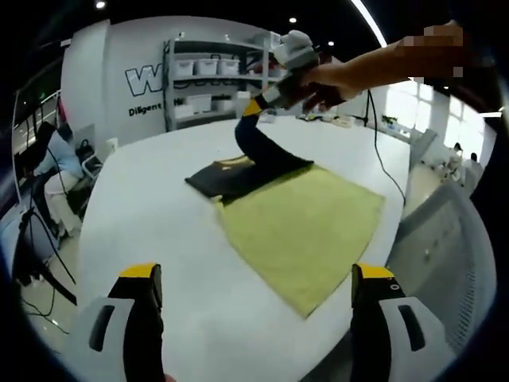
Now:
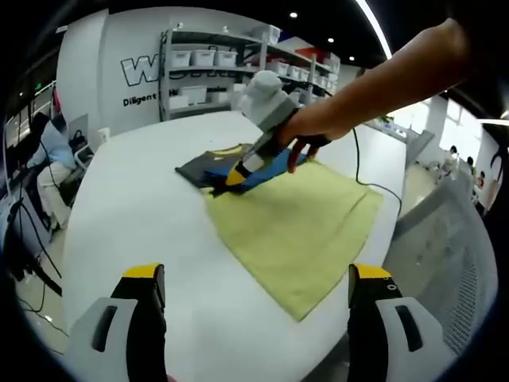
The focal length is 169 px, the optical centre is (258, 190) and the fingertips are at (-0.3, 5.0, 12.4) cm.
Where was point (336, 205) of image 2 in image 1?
[340, 207]
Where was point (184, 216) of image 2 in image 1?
[194, 223]
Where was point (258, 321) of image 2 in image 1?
[265, 319]
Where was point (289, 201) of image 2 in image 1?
[296, 206]
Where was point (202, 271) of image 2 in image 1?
[212, 275]
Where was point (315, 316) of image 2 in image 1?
[320, 313]
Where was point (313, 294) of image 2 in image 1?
[318, 292]
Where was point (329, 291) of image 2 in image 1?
[334, 289]
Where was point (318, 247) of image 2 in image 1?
[323, 248]
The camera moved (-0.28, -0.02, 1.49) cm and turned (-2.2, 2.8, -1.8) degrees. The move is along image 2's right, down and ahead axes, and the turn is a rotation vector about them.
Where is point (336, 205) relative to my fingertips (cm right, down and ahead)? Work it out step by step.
Same point in image 1: (340, 207)
Lens distortion: small
With the camera's turn undone = (340, 207) rotated by (2.2, -2.8, 1.8) degrees = (329, 203)
Parallax in x = 329 - 336 = -7 px, too small to triangulate
Depth by eye ≈ 30.8 cm
Right of the camera ≈ 15.4 cm
Down from the camera ≈ 3.0 cm
Offset = (right, down, depth) - fingertips = (15.4, 3.0, 30.8) - (-0.3, 5.0, 12.4) = (15.7, -2.0, 18.4) cm
Is that point where the fingertips would close? no
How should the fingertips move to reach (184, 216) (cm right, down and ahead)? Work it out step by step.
Same point in image 1: (194, 223)
Lens distortion: small
With the camera's turn undone = (194, 223) rotated by (2.2, -2.8, 1.8) degrees = (184, 215)
Parallax in y = 215 - 216 = -1 px, too small to triangulate
Depth by eye ≈ 25.5 cm
Right of the camera ≈ -11.9 cm
Down from the camera ≈ 4.2 cm
Offset = (right, down, depth) - fingertips = (-11.9, 4.2, 25.5) - (-0.3, 5.0, 12.4) = (-11.6, -0.8, 13.1) cm
Is that point where the fingertips would close? no
